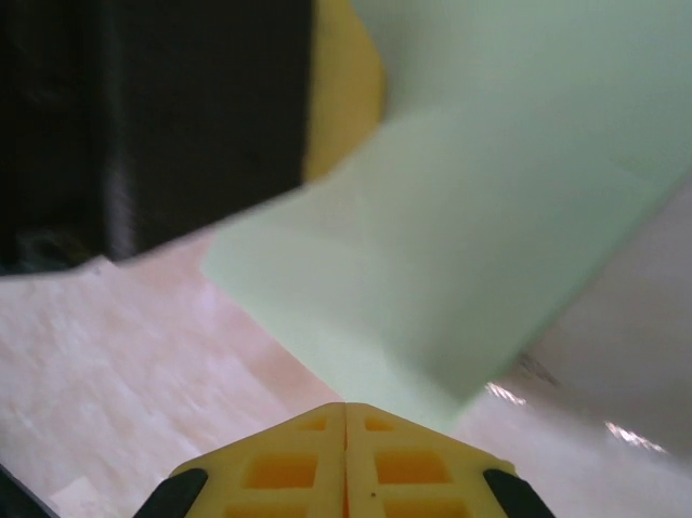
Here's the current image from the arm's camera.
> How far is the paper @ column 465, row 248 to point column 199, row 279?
Roughly 9.6 cm
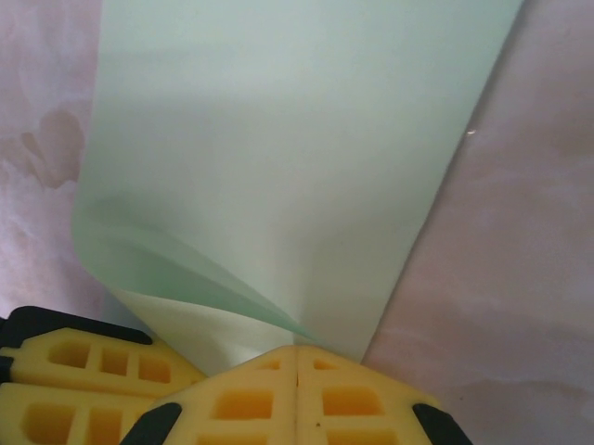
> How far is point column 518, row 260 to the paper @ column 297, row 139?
Roughly 4.8 cm
